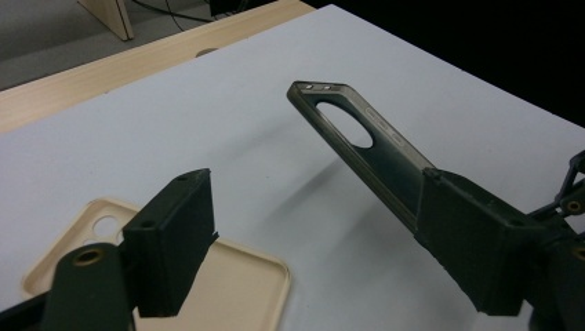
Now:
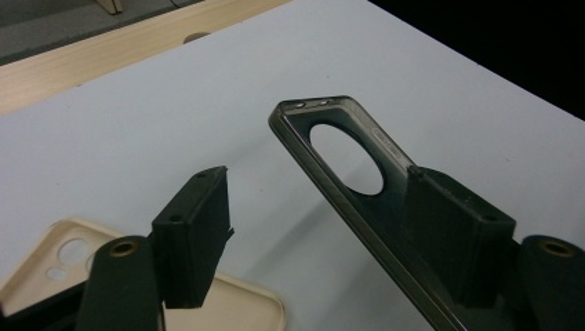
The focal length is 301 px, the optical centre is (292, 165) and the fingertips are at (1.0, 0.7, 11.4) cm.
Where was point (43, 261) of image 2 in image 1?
[81, 233]
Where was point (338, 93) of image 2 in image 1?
[338, 81]
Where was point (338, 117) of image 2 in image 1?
[339, 100]
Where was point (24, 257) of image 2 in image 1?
[65, 229]
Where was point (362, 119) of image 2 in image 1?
[357, 102]
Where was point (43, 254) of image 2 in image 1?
[81, 227]
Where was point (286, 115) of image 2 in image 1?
[301, 91]
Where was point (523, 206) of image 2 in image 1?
[506, 182]
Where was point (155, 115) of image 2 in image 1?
[172, 115]
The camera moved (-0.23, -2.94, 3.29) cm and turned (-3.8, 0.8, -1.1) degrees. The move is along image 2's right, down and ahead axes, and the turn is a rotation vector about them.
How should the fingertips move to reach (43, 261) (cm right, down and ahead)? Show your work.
Match in image 1: (81, 233)
Lens distortion: small
With the camera's turn undone = (81, 233) rotated by (3.8, -0.8, 1.1) degrees = (76, 209)
Parallax in y = 209 - 261 = -52 px
Pixels from centre = 209 - 165 = 44 px
Depth = (focal length × move down - pixels from centre × move ahead) / parallax = (301 × (-2.94) - 44 × 3.29) / (-52) = (-884.94 - 144.76) / (-52) = -1029.7 / (-52) = 19.8 cm
Right of the camera ≈ -16.6 cm
Down from the camera ≈ 6.4 cm
From the fingertips = (right, down, depth) - fingertips = (-16.6, 6.4, 19.8) - (1.0, 0.7, 11.4) = (-17.6, 5.7, 8.4) cm
Between the fingers? no
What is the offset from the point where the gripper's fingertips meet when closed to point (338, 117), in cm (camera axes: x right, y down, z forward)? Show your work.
Match in image 1: (339, 100)
Lens distortion: small
With the camera's turn undone = (339, 100) rotated by (3.8, -0.8, 1.1) degrees = (337, 80)
Parallax in y = 80 - 117 = -37 px
Pixels from centre = 80 - 165 = -85 px
Depth = (focal length × move down - pixels from centre × move ahead) / parallax = (301 × (-2.94) - (-85) × 3.29) / (-37) = (-884.94 - (-279.65)) / (-37) = -605.29 / (-37) = 16.4 cm
Right of the camera = (x - centre x) × depth / focal length = (338 - 292) × 16.4 / 301 = 2.5 cm
Down from the camera = (y - centre y) × depth / focal length = (117 - 165) × 16.4 / 301 = -2.6 cm
From the fingertips = (right, down, depth) - fingertips = (2.5, -2.6, 16.4) - (1.0, 0.7, 11.4) = (1.5, -3.3, 5.0) cm
Between the fingers? no
